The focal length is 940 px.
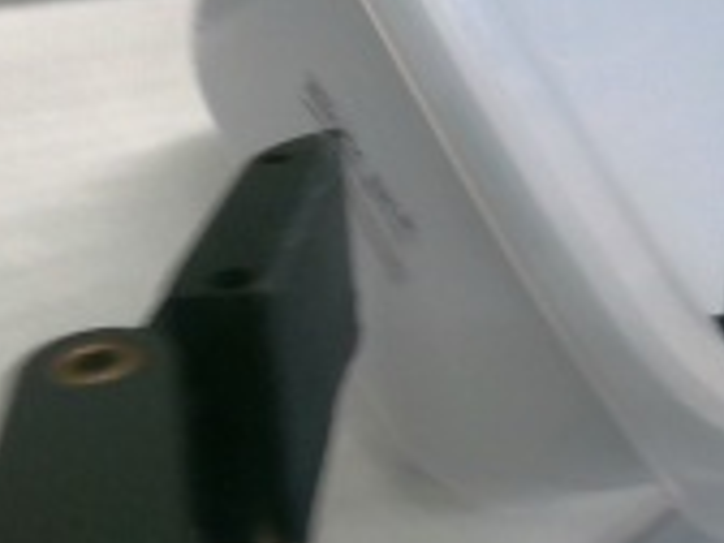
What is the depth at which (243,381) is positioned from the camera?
0.279 feet

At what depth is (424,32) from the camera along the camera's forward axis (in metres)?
0.195

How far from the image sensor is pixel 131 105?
451 mm

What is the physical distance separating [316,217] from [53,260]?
1.025 ft

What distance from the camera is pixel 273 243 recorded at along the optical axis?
9.2cm

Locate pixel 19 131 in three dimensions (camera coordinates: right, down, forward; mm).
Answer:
(-146, -61, 424)

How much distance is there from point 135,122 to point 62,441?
39.0cm

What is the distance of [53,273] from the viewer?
38.8 cm

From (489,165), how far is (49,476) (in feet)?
0.455

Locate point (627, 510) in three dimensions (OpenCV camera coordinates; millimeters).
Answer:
(112, 101, 388)

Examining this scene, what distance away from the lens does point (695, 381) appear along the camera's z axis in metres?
0.187

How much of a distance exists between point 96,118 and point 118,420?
15.34 inches

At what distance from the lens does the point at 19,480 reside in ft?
0.224

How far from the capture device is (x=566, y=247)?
189mm

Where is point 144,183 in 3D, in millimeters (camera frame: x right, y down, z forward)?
(-94, -39, 426)

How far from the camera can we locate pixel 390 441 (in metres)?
0.377
